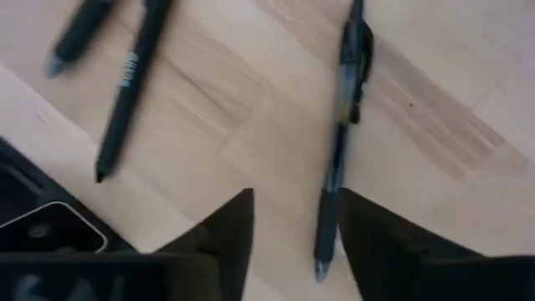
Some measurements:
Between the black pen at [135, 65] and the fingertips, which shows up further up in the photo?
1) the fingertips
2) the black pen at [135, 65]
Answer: 2
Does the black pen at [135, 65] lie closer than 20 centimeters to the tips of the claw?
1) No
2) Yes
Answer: 2
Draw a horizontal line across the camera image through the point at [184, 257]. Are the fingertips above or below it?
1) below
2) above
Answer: 2
